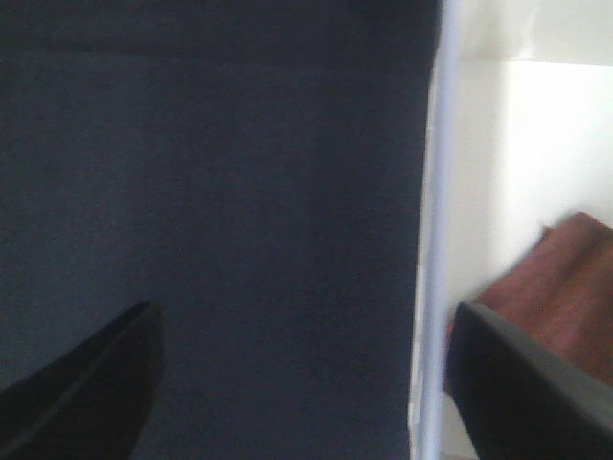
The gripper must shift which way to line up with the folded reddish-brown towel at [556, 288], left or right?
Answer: right
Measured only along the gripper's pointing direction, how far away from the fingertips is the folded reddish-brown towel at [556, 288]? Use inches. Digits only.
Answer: 8.7
